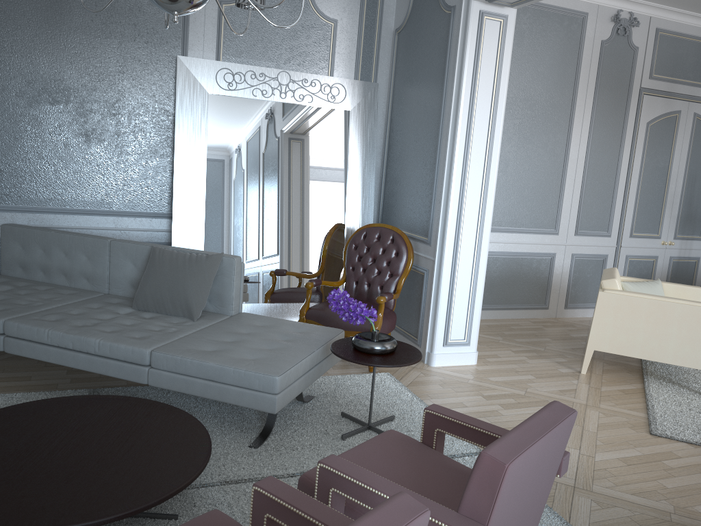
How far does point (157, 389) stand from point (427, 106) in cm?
234

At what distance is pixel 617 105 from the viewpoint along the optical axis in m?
5.25

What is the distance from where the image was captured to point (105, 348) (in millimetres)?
2611

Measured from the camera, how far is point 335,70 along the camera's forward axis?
14.1 feet

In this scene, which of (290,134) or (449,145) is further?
(290,134)

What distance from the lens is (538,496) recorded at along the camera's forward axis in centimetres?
157

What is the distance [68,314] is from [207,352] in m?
0.86

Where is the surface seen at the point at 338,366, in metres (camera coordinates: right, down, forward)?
(-0.07, 0.69, 3.64)

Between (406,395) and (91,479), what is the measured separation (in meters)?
1.80

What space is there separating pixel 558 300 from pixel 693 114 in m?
2.15

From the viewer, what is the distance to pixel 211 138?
3.97 m

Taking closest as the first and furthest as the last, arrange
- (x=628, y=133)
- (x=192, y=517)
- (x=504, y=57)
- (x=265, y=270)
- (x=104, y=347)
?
(x=192, y=517) < (x=104, y=347) < (x=504, y=57) < (x=265, y=270) < (x=628, y=133)

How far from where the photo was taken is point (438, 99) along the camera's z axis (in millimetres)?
3767

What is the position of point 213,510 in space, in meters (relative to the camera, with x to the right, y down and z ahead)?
(-0.33, 0.62, 1.46)

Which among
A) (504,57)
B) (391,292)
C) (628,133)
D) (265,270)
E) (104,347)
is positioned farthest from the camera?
(628,133)

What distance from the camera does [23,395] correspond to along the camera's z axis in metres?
2.84

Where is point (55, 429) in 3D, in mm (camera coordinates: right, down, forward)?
(-1004, 600, 2063)

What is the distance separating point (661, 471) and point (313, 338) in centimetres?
164

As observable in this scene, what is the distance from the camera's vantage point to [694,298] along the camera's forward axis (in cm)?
423

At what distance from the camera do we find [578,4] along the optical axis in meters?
4.94

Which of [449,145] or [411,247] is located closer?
[449,145]

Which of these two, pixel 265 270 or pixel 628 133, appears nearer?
pixel 265 270

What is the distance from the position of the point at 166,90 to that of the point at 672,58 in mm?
4358
